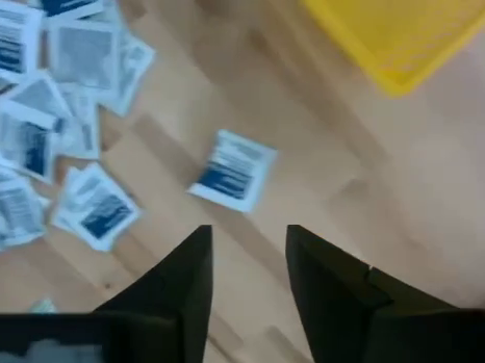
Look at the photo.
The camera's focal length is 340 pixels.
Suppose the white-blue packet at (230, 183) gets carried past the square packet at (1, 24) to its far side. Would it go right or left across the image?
Left.
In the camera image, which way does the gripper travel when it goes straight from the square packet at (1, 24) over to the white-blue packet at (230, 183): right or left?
Right.
